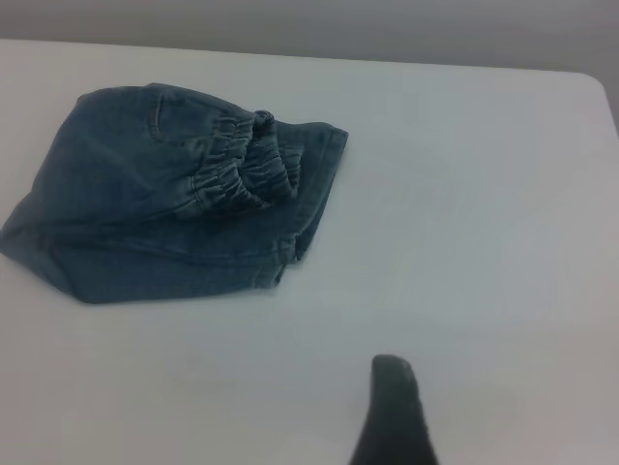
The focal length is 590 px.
### Are the camera and the point at x=553, y=333 less than 22 cm apart? Answer yes or no.
No.

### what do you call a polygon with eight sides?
an octagon

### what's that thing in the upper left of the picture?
a folded dark blue denim garment, looks like jeans

### Estimate the distance between the camera and the point at x=330, y=317.
About 51.1 cm.

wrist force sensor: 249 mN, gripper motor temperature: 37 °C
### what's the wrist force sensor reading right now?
the wrist force sensor reads 249 mN.

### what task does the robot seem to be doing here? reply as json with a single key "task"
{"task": "folding or handling a piece of clothing"}

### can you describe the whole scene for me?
a dark blue denim garment lies loosely folded on a plain white surface, over toward the upper left. a blurry dark gripper finger pokes in from the bottom, and the rest of the surface is empty.

### Any idea how far the pants @ x=145, y=223 is from the point at x=140, y=441?
About 20.1 cm.

